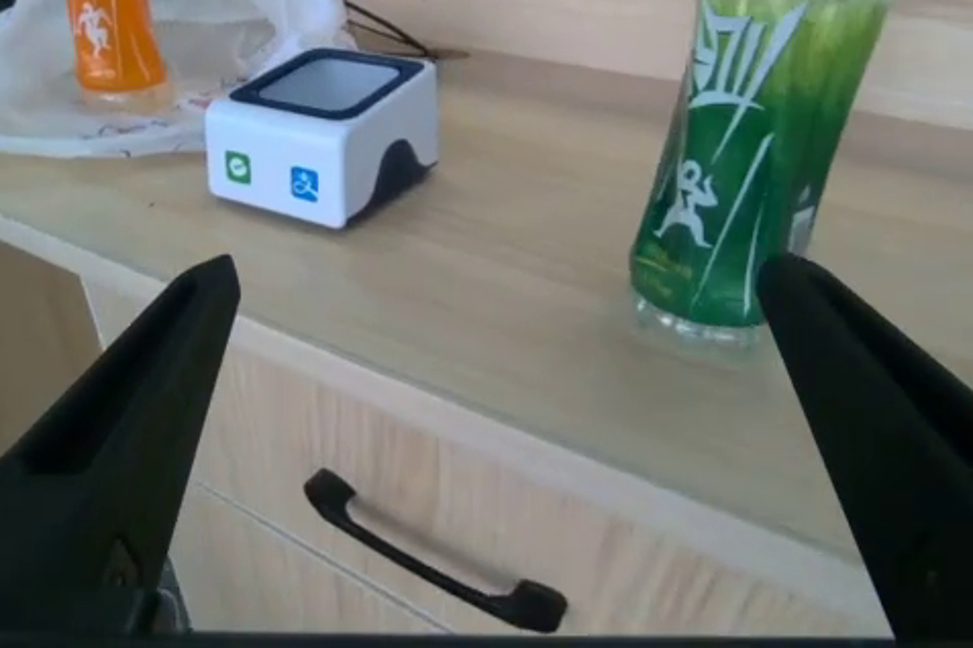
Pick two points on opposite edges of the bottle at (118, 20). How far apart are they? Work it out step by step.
Actual span ~ 5.8 cm
Opposite edges: (72, 31), (150, 13)
Span in the image = sqrt((150 - 72)**2 + (31 - 13)**2) = 80 px
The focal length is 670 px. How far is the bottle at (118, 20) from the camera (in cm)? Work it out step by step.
Depth = focal length * actual span / span in the image = 670 * 5.8 / 80 = 48.6 cm
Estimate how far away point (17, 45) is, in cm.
51.3
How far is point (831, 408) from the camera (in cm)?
10.2
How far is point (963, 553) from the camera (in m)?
0.07
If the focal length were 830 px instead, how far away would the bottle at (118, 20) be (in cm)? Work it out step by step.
Depth = focal length * actual span / span in the image = 830 * 5.8 / 80 = 60.2 cm
